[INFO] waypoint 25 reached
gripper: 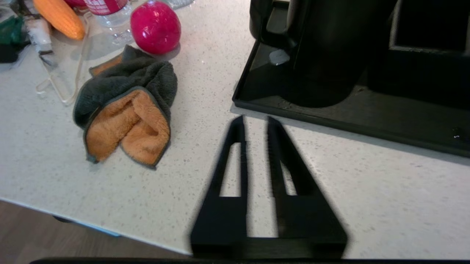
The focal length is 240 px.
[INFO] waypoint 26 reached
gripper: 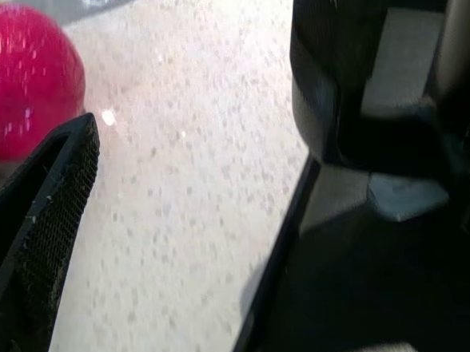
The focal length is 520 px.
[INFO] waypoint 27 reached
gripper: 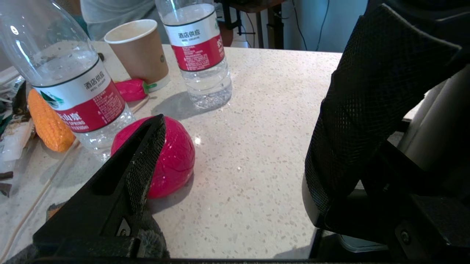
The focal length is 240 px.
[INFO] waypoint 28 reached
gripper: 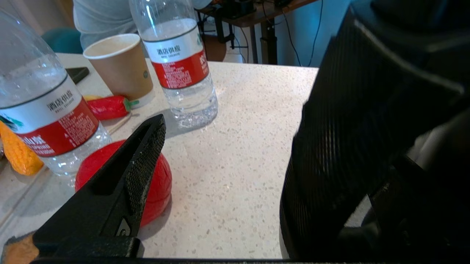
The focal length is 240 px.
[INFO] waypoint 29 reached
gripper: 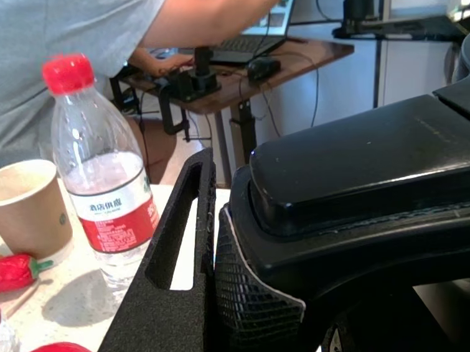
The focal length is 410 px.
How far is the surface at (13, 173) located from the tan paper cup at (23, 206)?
Looks like 65 millimeters.
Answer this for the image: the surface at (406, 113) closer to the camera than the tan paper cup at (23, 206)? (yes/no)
Yes
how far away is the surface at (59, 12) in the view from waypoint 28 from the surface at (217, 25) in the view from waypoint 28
Straight line: 1387 millimeters.
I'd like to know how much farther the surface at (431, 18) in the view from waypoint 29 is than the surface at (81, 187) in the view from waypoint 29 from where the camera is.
Looks like 801 millimeters.
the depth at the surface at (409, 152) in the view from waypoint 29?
Somewhere near 74 millimeters.
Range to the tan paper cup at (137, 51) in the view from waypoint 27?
About 346 millimeters.
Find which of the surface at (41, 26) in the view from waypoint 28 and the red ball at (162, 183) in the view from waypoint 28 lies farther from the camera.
The more distant is the surface at (41, 26) in the view from waypoint 28.
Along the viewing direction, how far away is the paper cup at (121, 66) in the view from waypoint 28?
The paper cup at (121, 66) in the view from waypoint 28 sits about 328 millimeters away.
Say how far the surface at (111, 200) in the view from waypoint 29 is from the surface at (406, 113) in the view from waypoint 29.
The distance is about 255 millimeters.
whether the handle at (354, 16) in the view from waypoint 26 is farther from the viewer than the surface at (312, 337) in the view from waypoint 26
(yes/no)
No
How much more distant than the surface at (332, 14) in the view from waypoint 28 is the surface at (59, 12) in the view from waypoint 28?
Around 235 millimeters, I think.
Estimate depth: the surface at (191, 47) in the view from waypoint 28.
Close to 259 millimeters.
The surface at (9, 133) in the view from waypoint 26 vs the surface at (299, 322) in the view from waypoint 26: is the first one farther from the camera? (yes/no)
Yes
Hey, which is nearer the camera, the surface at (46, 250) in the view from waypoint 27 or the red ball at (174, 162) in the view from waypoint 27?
The surface at (46, 250) in the view from waypoint 27 is closer to the camera.
